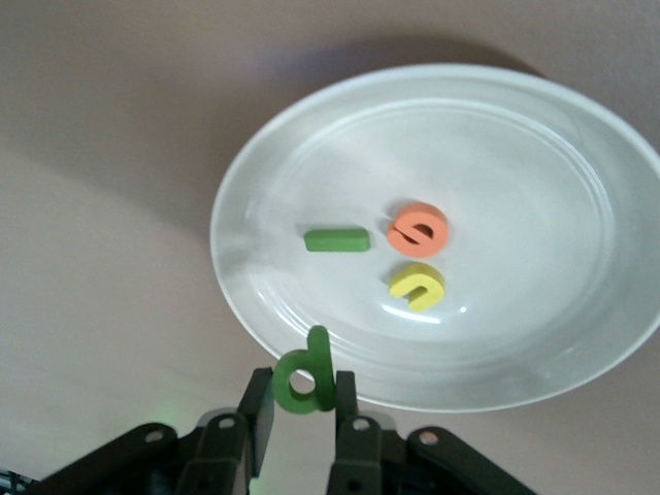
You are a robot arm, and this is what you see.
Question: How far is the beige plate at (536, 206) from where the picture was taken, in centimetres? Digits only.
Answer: 16.3

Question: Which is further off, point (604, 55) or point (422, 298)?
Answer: point (422, 298)

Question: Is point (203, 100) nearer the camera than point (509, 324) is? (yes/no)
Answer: yes

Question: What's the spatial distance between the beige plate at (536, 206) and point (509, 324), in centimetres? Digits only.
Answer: 7.4

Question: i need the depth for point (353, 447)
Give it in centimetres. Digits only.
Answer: 10.6

